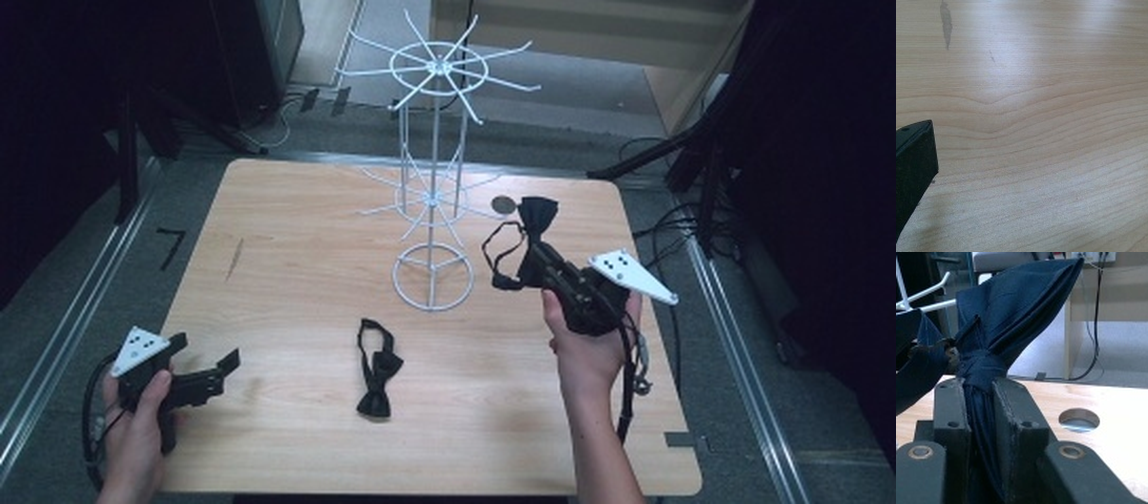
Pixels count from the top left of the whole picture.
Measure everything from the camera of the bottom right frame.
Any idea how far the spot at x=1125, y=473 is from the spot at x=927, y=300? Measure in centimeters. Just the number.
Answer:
131.3
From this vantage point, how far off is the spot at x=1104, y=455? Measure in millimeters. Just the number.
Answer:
365
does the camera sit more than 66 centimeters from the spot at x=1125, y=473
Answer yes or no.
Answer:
No
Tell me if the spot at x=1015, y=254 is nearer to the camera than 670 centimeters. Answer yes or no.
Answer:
Yes
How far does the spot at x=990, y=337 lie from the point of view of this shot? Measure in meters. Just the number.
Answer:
0.106
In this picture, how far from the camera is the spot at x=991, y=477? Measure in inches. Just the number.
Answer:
3.2
